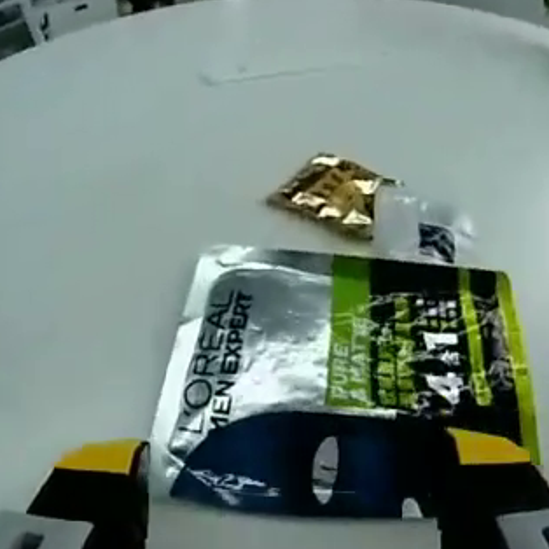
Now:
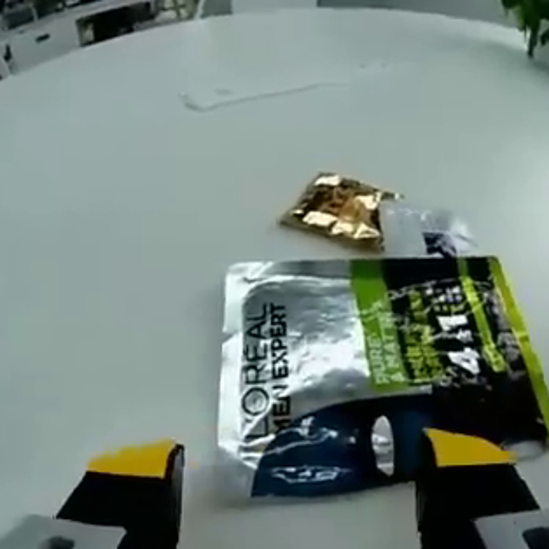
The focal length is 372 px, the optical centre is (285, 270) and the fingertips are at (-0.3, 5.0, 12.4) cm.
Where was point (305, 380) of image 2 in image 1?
[253, 379]
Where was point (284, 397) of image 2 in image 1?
[228, 394]
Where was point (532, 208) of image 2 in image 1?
out of view
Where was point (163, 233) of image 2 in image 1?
[149, 206]
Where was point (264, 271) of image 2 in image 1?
[242, 257]
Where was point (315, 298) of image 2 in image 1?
[288, 292]
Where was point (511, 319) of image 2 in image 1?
[511, 345]
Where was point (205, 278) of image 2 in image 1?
[182, 254]
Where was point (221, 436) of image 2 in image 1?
[156, 425]
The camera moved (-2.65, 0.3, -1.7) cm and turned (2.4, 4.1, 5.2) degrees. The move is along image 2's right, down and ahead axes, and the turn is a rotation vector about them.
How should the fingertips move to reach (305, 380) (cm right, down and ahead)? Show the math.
In image 1: (253, 379)
Lens distortion: small
With the camera's turn undone = (253, 379) rotated by (-2.4, -4.1, -5.2) degrees = (236, 401)
Shift in x = 236 - 305 = -69 px
Pixels from centre = 236 - 285 = -49 px
Depth = (focal length * move right - pixels from centre * move ahead) / shift = (372 * (-2.65) - (-49) * (-1.7)) / (-69) = (-985.8 - 83.3) / (-69) = -1069.1 / (-69) = 15.5 cm
Right of the camera = (x - centre x) * depth / focal length = (305 - 285) * 15.5 / 372 = 0.8 cm
Down from the camera = (y - centre y) * depth / focal length = (380 - 270) * 15.5 / 372 = 4.6 cm
Offset = (right, down, depth) - fingertips = (0.8, 4.6, 15.5) - (-0.3, 5.0, 12.4) = (1.1, -0.4, 3.1) cm
Between the fingers? no
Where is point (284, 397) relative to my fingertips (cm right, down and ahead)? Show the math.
In image 1: (228, 394)
Lens distortion: small
With the camera's turn undone = (228, 394) rotated by (-2.4, -4.1, -5.2) degrees = (212, 419)
Shift in x = 212 - 284 = -72 px
Pixels from centre = 212 - 285 = -73 px
Depth = (focal length * move right - pixels from centre * move ahead) / shift = (372 * (-2.65) - (-73) * (-1.7)) / (-72) = (-985.8 - 124.1) / (-72) = -1109.9 / (-72) = 15.4 cm
Right of the camera ~ 0.0 cm
Down from the camera ~ 5.5 cm
Offset = (right, down, depth) - fingertips = (0.0, 5.5, 15.4) - (-0.3, 5.0, 12.4) = (0.3, 0.5, 3.0) cm
Between the fingers? no
